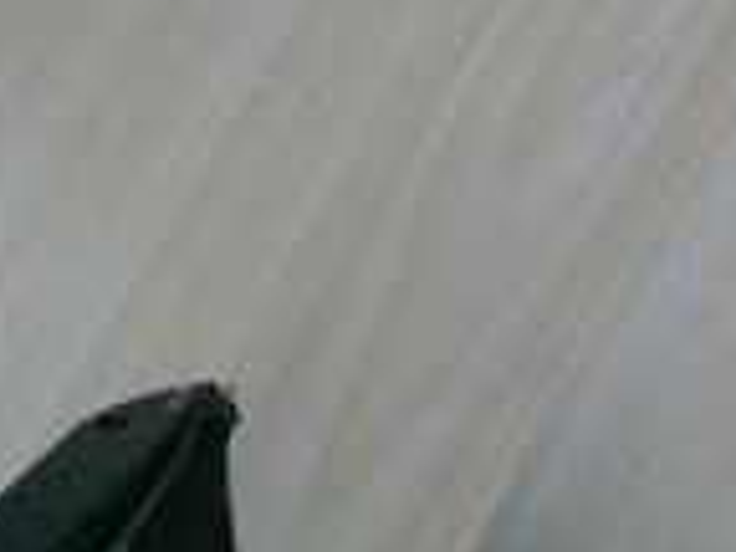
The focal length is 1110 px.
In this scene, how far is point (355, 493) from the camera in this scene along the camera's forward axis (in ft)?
0.418

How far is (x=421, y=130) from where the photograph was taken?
5.74 inches

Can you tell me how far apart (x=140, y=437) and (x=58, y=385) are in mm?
68

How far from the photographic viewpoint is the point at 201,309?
14.7 centimetres

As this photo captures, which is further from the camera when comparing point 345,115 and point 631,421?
point 345,115

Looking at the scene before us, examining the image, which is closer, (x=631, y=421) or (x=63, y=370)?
(x=631, y=421)

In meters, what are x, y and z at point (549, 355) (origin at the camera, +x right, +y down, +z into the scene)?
(0.021, 0.009, 0.125)

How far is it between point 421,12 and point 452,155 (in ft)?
0.080

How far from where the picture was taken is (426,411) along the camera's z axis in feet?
0.420

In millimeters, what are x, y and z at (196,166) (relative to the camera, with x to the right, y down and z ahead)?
(-22, -15, 158)

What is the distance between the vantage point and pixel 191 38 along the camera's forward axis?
16.9 centimetres

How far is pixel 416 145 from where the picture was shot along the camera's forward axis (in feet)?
0.476

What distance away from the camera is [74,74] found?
0.176 m

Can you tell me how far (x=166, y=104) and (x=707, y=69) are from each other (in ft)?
0.251

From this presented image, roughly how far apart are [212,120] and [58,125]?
0.085 ft

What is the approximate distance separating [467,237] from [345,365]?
0.070 ft

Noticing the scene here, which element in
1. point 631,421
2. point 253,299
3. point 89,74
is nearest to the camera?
point 631,421

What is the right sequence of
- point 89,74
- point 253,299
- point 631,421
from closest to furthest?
1. point 631,421
2. point 253,299
3. point 89,74

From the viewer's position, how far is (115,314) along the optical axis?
15.2cm

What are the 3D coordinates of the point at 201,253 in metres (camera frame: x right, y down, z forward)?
(-0.021, -0.003, 0.151)

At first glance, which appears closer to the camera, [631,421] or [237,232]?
[631,421]

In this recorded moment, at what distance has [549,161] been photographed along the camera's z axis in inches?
5.36

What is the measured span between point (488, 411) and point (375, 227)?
0.030 m
